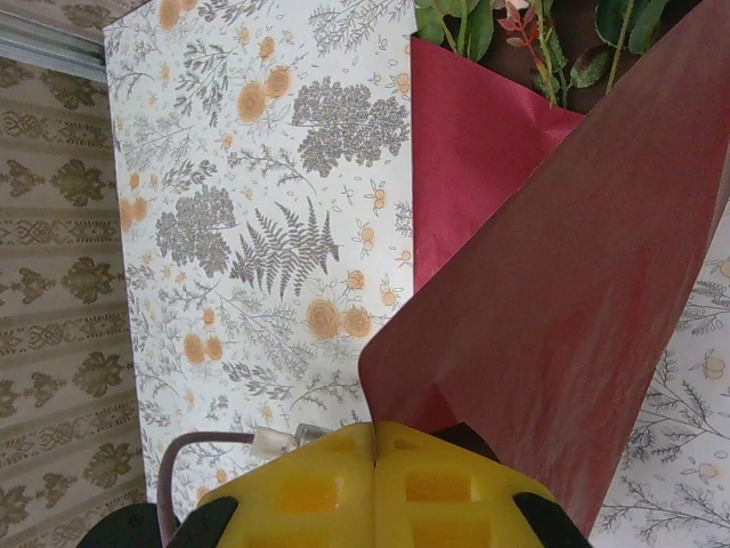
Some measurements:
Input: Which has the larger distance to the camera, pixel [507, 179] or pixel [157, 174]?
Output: pixel [157, 174]
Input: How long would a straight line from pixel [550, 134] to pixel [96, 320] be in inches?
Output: roughly 26.1in
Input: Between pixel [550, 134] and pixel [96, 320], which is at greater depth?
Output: pixel [96, 320]
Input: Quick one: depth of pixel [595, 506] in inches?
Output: roughly 12.1in
